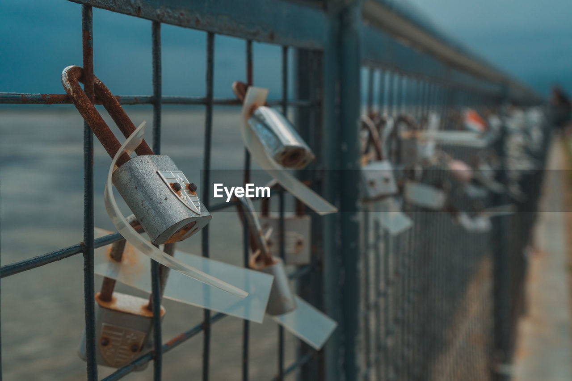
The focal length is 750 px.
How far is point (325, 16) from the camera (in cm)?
58.1
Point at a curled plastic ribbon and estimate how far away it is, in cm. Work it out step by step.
Pixel: (141, 240)
Edge pixels: (110, 166), (239, 297)
Size in pixels = √((239 − 110)² + (297 − 166)²) = 184 px
Physical size ≈ 7.8 cm
Distance from the camera = focal length × physical size ÷ size in pixels = 750 × 7.8 ÷ 184 = 31.8 cm
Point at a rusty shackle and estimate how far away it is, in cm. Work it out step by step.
Pixel: (95, 116)
Edge pixels: (65, 68), (137, 154)
Size in pixels = √((137 − 65)² + (154 − 68)²) = 112 px
Physical size ≈ 5.0 cm
Distance from the camera = focal length × physical size ÷ size in pixels = 750 × 5.0 ÷ 112 = 33.5 cm
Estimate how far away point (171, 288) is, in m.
0.41
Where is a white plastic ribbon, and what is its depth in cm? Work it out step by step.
Pixel: (190, 286)
Edge pixels: (94, 257), (267, 299)
Size in pixels = √((267 − 94)² + (299 − 257)²) = 178 px
Physical size ≈ 9.7 cm
Distance from the camera = focal length × physical size ÷ size in pixels = 750 × 9.7 ÷ 178 = 40.9 cm
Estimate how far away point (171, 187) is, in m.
0.32
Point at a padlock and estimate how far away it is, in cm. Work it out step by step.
Pixel: (140, 172)
Edge pixels: (67, 67), (189, 236)
Size in pixels = √((189 − 67)² + (236 − 67)²) = 208 px
Physical size ≈ 9.0 cm
Distance from the camera = focal length × physical size ÷ size in pixels = 750 × 9.0 ÷ 208 = 32.5 cm
